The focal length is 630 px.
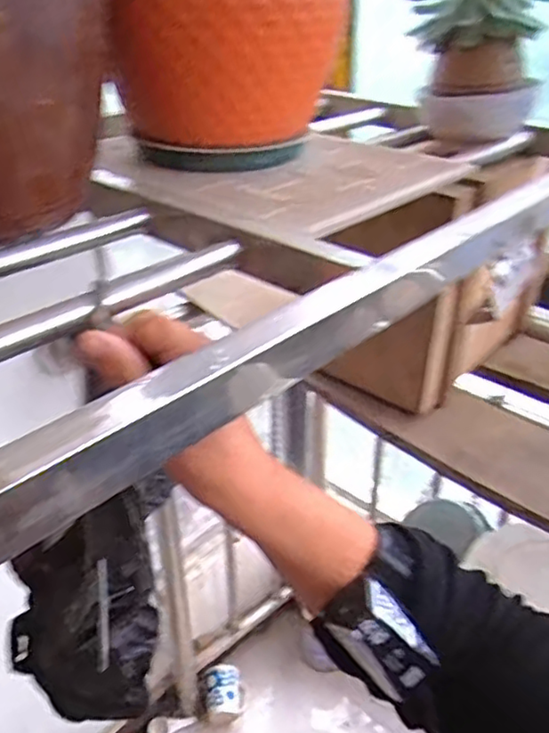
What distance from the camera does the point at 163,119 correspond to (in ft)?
1.689

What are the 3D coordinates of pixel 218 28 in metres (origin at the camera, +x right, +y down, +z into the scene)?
(-0.040, -0.241, 0.450)

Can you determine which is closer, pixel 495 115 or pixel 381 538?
pixel 381 538

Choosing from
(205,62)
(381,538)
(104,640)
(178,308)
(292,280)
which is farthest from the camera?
(178,308)

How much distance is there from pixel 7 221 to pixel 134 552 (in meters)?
0.231

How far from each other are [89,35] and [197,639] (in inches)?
51.79

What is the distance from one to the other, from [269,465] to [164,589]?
1.017 meters

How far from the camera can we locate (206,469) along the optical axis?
34.5 centimetres

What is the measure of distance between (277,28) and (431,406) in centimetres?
44.8

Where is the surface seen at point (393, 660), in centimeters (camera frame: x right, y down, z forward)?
(6.3, 15.5, 33.3)

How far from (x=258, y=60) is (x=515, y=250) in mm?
250

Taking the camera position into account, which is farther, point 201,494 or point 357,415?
point 357,415

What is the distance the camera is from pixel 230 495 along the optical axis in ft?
1.145

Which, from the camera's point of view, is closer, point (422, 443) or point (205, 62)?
point (205, 62)

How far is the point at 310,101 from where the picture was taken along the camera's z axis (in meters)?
0.547

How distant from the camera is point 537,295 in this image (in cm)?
95.1

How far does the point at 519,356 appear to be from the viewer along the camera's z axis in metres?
0.915

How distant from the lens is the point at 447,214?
0.633 meters

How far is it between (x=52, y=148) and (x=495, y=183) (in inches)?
18.28

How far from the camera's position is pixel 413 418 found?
29.68 inches

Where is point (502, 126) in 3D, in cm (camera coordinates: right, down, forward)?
(24.3, -25.6, 67.8)

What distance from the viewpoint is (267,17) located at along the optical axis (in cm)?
45.6

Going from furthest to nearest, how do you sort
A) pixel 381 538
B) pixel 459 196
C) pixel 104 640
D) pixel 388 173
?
pixel 459 196
pixel 388 173
pixel 381 538
pixel 104 640
